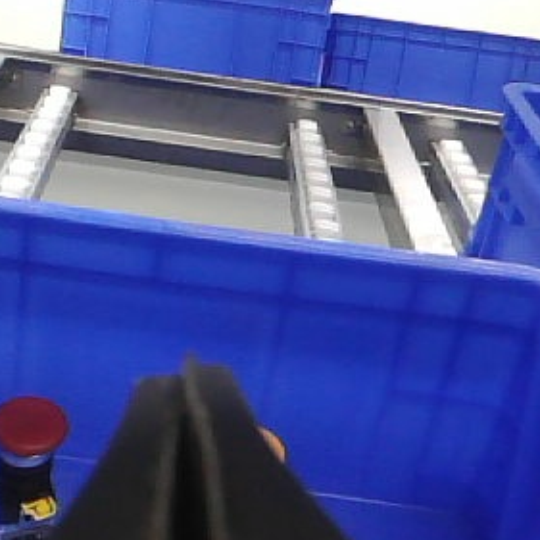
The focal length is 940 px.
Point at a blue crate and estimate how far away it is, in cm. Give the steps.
Position in the image: (125, 14)
Edges: (66, 7), (323, 42)
Size in the image = sqrt((323 - 66)^2 + (42 - 7)^2) = 259 px
Real size ≈ 41.3 cm
Distance from the camera = focal length * real size / size in the image = 940 * 41.3 / 259 = 149.9 cm
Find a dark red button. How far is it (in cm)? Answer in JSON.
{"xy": [27, 425], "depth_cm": 46.6}
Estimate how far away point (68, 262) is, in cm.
49.4
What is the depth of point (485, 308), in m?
0.49
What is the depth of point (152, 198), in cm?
104.1
